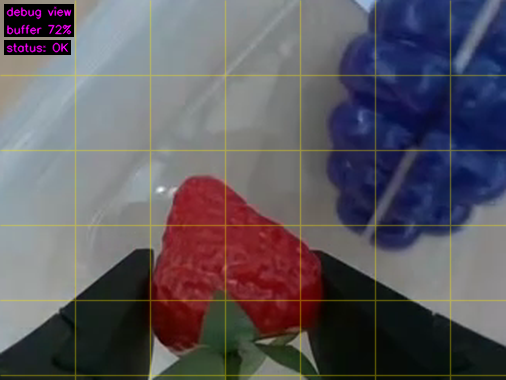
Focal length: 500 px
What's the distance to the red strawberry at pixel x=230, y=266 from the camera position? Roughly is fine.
Roughly 0.09 metres
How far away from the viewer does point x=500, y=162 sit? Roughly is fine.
Roughly 0.11 metres
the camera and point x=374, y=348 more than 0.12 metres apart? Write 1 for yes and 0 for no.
0
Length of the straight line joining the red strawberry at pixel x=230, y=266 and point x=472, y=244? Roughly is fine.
Roughly 0.09 metres
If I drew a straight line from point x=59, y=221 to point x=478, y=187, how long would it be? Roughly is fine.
Roughly 0.11 metres
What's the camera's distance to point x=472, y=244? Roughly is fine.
Roughly 0.15 metres
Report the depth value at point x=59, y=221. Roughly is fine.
Roughly 0.14 metres
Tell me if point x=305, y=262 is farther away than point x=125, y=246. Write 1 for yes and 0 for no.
0
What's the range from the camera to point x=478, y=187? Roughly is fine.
Roughly 0.11 metres
